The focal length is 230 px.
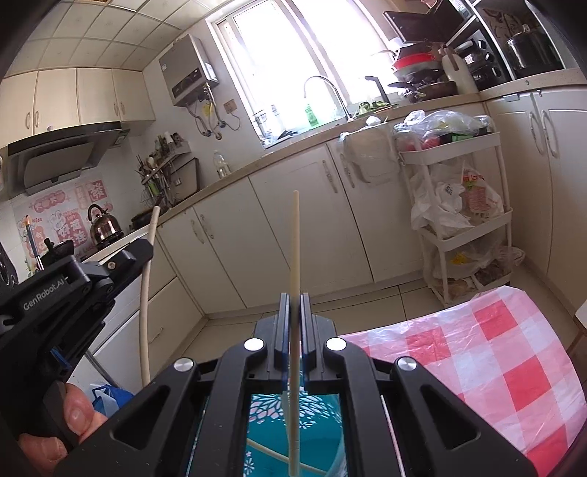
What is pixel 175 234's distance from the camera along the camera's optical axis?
3.919ft

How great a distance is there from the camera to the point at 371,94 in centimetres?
114.0

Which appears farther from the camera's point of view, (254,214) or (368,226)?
(254,214)

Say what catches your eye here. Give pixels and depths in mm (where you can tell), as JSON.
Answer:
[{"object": "red-and-white checked plastic cloth", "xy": [495, 367]}, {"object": "white trolley", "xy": [459, 206], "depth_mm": 598}, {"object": "pale chopstick", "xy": [295, 239]}]

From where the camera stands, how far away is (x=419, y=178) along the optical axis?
650 mm

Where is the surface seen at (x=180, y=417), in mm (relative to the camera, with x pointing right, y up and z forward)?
(-34, -51, 46)

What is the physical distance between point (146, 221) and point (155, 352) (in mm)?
911

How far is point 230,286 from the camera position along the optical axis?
1.252 meters

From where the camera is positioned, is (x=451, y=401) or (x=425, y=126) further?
(x=425, y=126)

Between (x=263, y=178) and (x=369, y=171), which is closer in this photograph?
(x=369, y=171)

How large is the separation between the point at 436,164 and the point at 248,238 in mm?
872

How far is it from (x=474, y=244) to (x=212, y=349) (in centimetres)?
139.1

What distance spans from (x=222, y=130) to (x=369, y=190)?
1164 millimetres

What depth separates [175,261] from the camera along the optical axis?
1.282 m

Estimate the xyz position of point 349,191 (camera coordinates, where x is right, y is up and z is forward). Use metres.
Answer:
(0.218, 0.219, 0.879)

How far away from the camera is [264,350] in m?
0.077

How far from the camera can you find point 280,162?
0.901m

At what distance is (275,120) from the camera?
1.382 m
